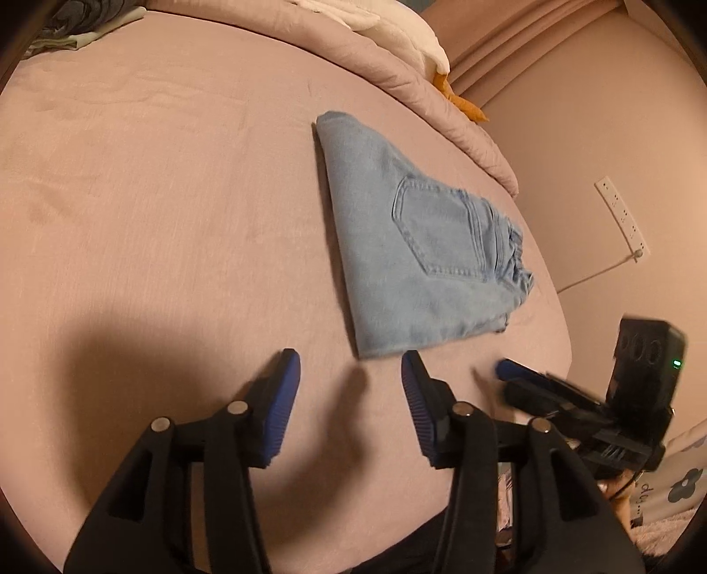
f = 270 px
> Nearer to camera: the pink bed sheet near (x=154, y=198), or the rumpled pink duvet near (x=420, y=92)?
pink bed sheet
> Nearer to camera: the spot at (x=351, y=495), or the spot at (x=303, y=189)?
spot at (x=351, y=495)
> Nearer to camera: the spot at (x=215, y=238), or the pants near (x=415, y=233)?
spot at (x=215, y=238)
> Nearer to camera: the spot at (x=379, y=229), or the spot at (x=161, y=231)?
spot at (x=161, y=231)
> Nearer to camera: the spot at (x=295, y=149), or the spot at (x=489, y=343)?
spot at (x=295, y=149)
